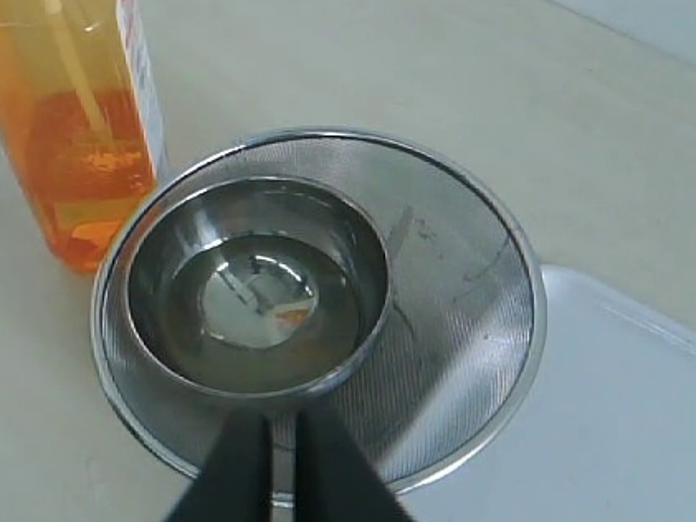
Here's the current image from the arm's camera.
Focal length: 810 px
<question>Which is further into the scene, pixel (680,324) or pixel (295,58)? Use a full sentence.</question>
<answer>Ranking pixel (680,324) and pixel (295,58) by depth, the farther comes out as pixel (295,58).</answer>
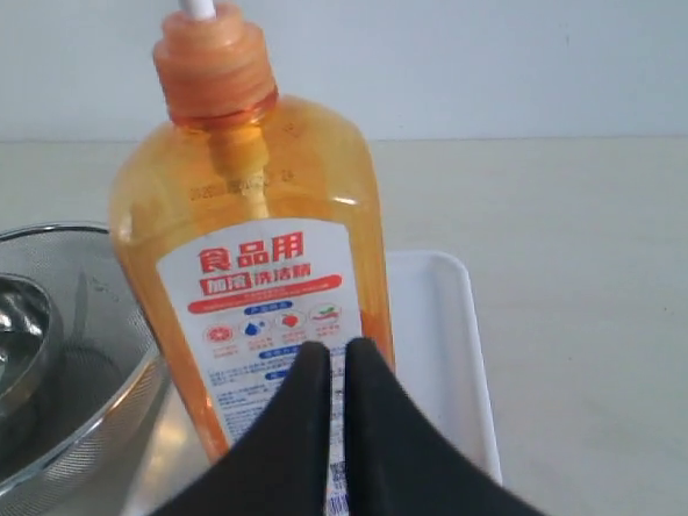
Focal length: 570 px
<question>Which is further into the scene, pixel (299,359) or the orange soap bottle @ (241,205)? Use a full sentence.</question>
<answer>Ranking pixel (299,359) and the orange soap bottle @ (241,205) by depth, the farther comes out as the orange soap bottle @ (241,205).</answer>
